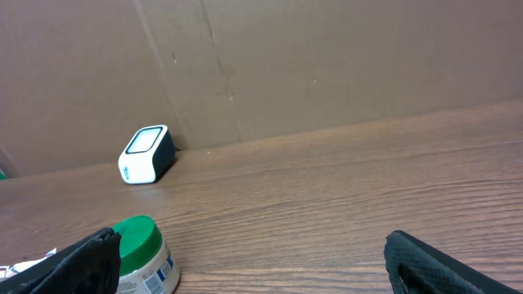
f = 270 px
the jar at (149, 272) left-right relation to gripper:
Left.
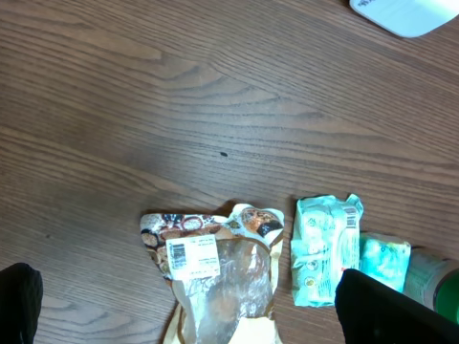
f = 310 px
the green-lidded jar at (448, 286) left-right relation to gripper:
Right.
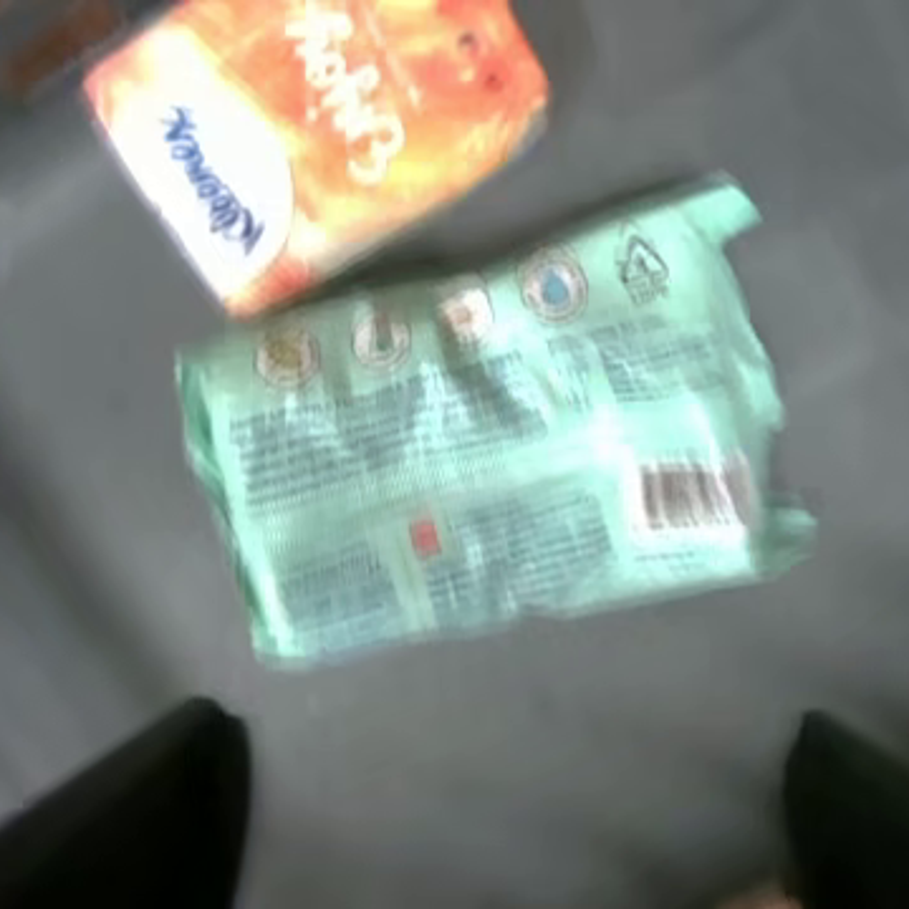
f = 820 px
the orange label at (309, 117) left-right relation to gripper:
Left.
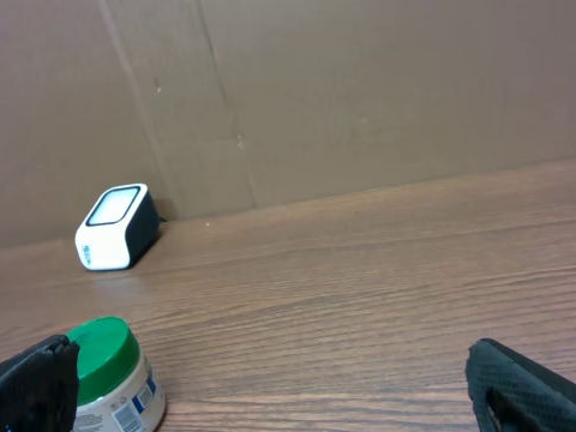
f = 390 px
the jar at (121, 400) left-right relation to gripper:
Left.
